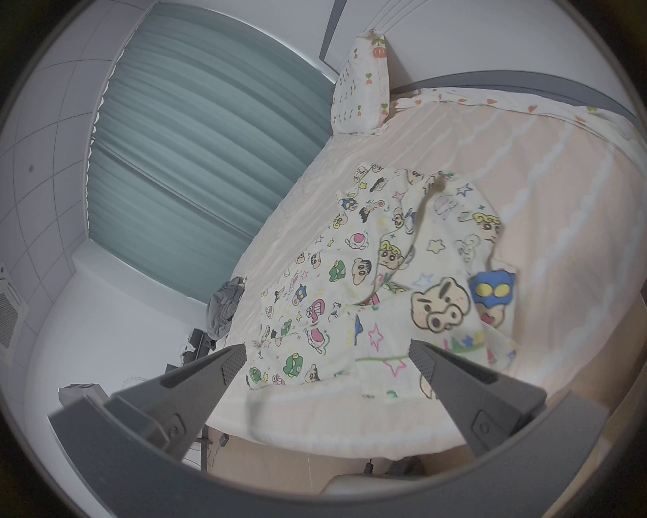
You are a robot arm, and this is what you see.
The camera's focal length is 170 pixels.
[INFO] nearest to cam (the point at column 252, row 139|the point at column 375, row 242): point at column 375, row 242
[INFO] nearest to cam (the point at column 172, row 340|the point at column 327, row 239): point at column 327, row 239
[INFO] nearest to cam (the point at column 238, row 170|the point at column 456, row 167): point at column 456, row 167
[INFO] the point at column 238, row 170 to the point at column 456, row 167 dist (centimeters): 168.7
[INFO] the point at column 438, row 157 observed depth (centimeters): 26.3
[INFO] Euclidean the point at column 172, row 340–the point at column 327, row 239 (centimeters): 291.9
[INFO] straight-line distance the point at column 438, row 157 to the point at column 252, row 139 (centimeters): 154.7
